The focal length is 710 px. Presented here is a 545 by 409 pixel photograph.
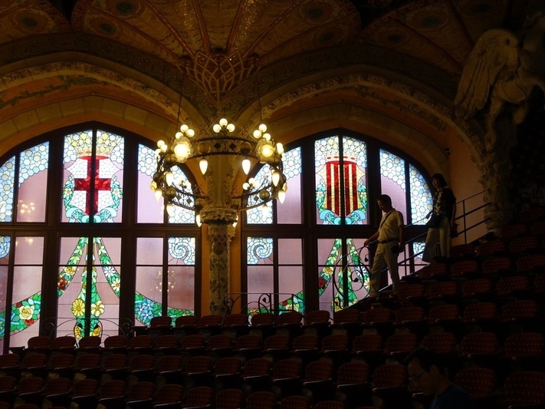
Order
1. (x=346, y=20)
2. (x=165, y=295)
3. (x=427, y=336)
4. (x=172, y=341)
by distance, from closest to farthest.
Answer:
1. (x=427, y=336)
2. (x=172, y=341)
3. (x=346, y=20)
4. (x=165, y=295)

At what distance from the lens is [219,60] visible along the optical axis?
11.9 meters

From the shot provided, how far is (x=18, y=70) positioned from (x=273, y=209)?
5.51m

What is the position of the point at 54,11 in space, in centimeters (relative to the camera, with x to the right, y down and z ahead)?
(-344, -304, 1124)

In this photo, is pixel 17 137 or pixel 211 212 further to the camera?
pixel 17 137

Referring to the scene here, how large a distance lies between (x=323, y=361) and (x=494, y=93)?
20.4 ft

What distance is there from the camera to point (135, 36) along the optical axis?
11.9 m

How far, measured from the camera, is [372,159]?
14920mm

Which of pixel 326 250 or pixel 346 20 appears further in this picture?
pixel 326 250

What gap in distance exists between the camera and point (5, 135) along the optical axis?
14109mm

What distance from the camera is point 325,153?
14864 mm

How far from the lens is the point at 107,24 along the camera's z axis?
1174 centimetres

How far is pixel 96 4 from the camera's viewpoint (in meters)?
11.2

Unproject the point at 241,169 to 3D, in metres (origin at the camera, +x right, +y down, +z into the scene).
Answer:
(-0.63, -0.69, 14.29)

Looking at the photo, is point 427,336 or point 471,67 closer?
point 427,336

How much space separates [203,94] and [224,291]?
3424 mm

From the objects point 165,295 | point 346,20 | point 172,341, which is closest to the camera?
point 172,341

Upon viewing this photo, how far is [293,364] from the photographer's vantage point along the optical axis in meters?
7.68

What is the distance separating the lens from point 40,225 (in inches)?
549

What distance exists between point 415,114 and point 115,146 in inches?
241

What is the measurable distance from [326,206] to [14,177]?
630cm

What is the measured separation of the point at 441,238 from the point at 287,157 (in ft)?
16.6

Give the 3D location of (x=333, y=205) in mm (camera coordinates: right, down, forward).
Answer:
(1239, 16, 14632)
